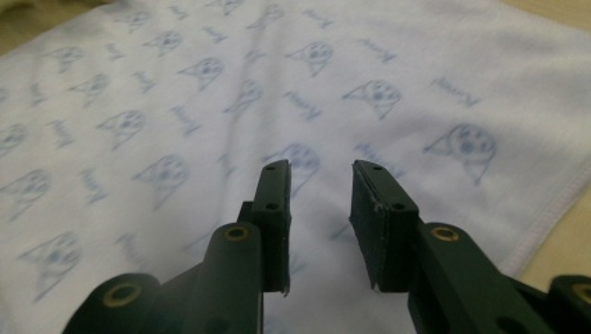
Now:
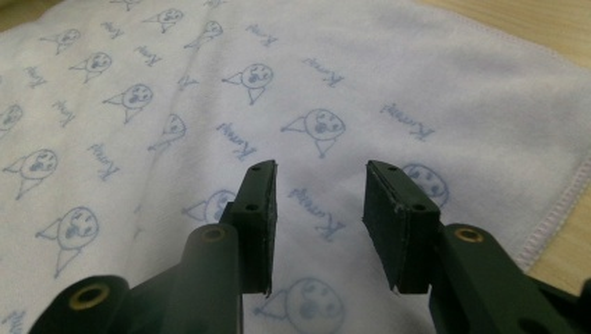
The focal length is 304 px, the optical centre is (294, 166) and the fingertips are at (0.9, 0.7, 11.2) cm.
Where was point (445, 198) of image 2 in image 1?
[493, 153]
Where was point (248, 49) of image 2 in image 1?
[307, 30]
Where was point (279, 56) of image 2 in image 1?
[336, 36]
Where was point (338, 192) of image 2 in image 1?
[397, 147]
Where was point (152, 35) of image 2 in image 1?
[216, 17]
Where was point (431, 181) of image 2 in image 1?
[480, 139]
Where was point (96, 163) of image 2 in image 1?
[179, 122]
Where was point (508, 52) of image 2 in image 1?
[548, 34]
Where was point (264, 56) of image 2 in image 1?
[322, 36]
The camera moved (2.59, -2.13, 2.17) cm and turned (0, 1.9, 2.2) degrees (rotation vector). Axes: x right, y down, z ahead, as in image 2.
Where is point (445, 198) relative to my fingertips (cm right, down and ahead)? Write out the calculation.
In image 1: (493, 153)
Lens distortion: small
With the camera's turn undone = (493, 153) rotated by (0, -1.9, -2.2) degrees = (478, 146)
Parallax in y = 146 - 198 = -52 px
Pixels from centre = 146 - 166 = -20 px
Depth = (focal length × move down - pixels from centre × move ahead) / parallax = (304 × (-2.13) - (-20) × 2.17) / (-52) = (-647.52 - (-43.4)) / (-52) = -604.12 / (-52) = 11.6 cm
Right of the camera = (x - centre x) × depth / focal length = (445 - 294) × 11.6 / 304 = 5.8 cm
Down from the camera = (y - centre y) × depth / focal length = (198 - 166) × 11.6 / 304 = 1.2 cm
From the fingertips = (right, down, depth) - fingertips = (5.8, 1.2, 11.6) - (0.9, 0.7, 11.2) = (4.9, 0.5, 0.4) cm
Would closing now pinch that exact spot? maybe
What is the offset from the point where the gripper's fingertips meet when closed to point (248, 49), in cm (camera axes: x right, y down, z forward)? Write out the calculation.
In image 1: (307, 30)
Lens distortion: small
With the camera's turn undone = (307, 30) rotated by (0, -1.9, -2.2) degrees = (292, 30)
Parallax in x = 292 - 248 = 44 px
Pixels from centre = 292 - 294 = -2 px
Depth = (focal length × move right - pixels from centre × move ahead) / parallax = (304 × 2.59 - (-2) × 2.17) / 44 = (787.36 - (-4.34)) / 44 = 791.7 / 44 = 18.0 cm
Right of the camera = (x - centre x) × depth / focal length = (248 - 294) × 18.0 / 304 = -2.7 cm
Down from the camera = (y - centre y) × depth / focal length = (49 - 166) × 18.0 / 304 = -6.9 cm
From the fingertips = (right, down, depth) - fingertips = (-2.7, -6.9, 18.0) - (0.9, 0.7, 11.2) = (-3.6, -7.6, 6.8) cm
Would closing now pinch that exact spot? no
